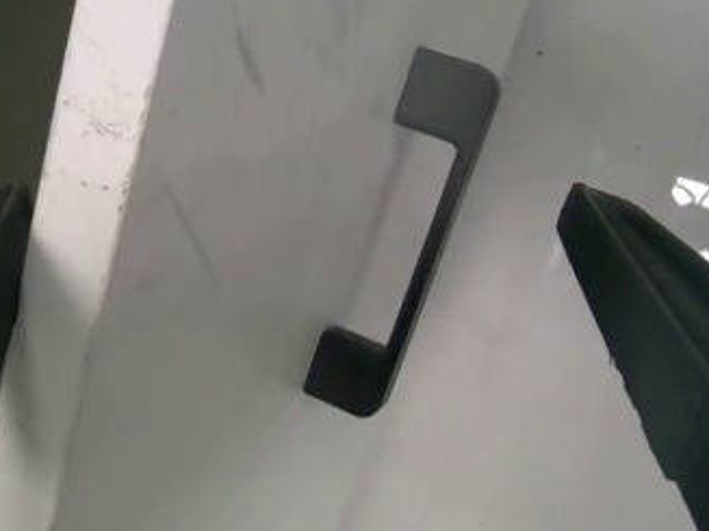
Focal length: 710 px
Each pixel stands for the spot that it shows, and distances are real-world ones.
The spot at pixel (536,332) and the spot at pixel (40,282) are 7.8 inches apart.
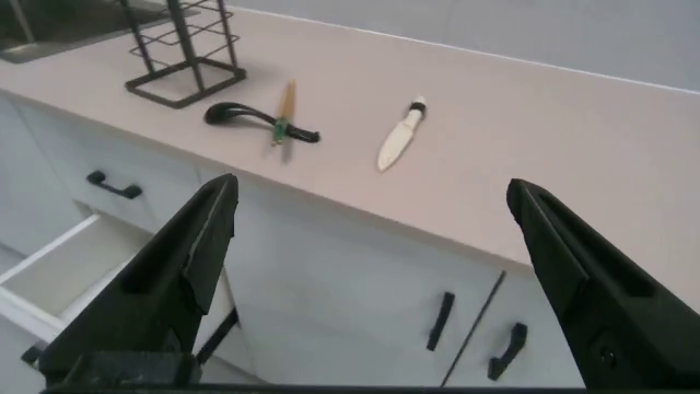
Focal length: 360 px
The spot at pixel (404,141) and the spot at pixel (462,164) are 3.1 inches apart.
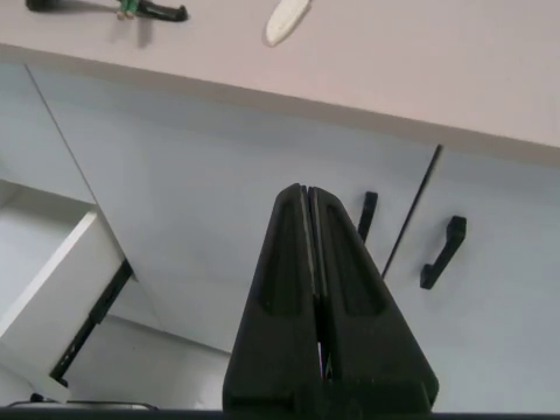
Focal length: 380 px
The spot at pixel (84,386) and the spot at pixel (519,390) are 34.2 inches apart.
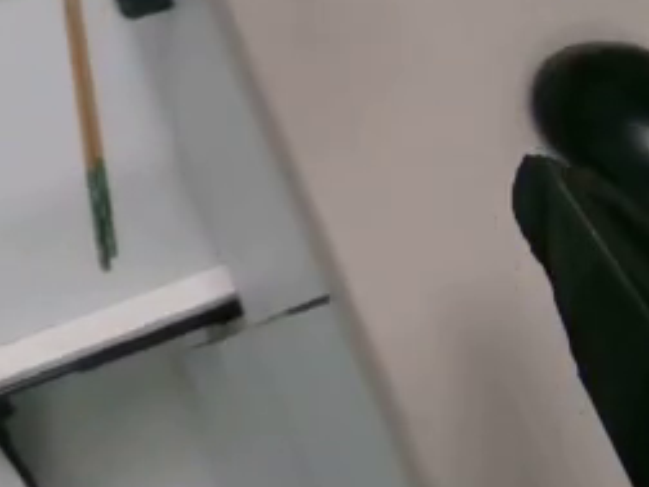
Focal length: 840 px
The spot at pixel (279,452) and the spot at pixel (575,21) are 13.5 inches apart.
